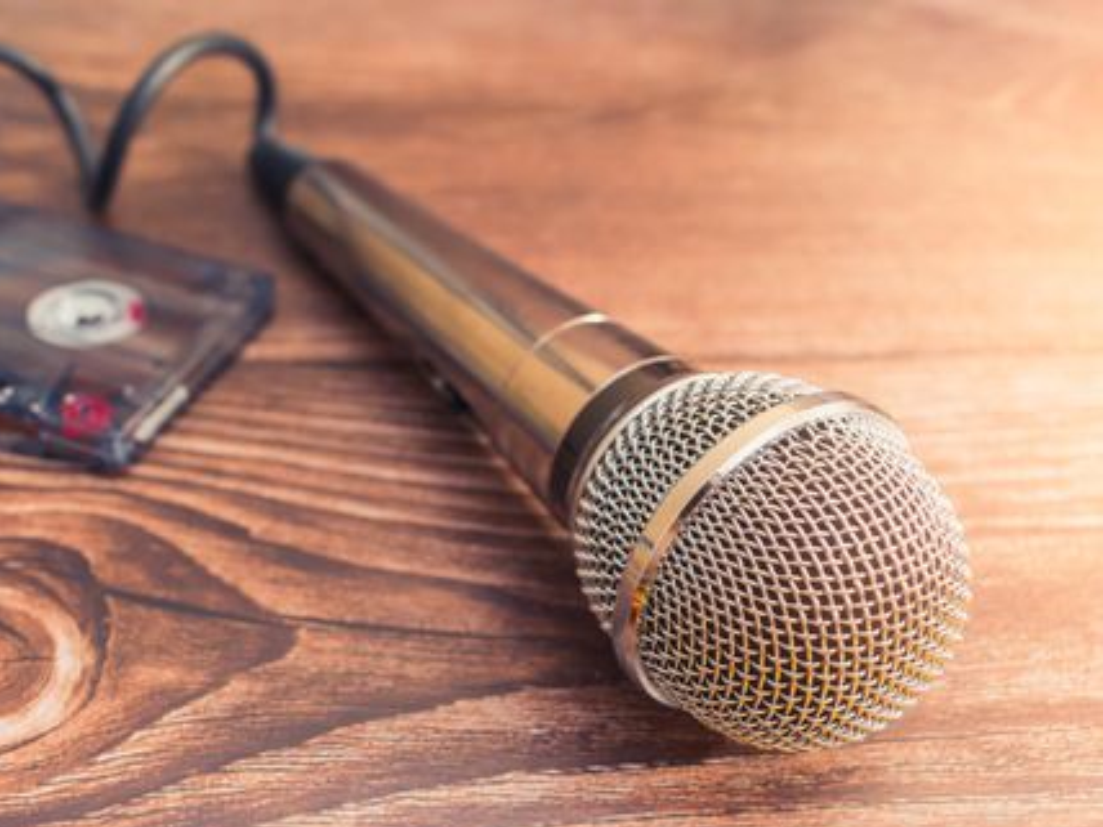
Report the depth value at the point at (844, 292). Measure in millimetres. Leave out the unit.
440
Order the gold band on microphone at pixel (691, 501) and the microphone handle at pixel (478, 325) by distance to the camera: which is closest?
gold band on microphone
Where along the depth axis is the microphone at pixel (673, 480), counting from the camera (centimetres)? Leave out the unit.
31.5
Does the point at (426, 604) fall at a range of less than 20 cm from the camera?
No
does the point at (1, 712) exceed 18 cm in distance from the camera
Yes
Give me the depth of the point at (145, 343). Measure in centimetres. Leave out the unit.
41.1
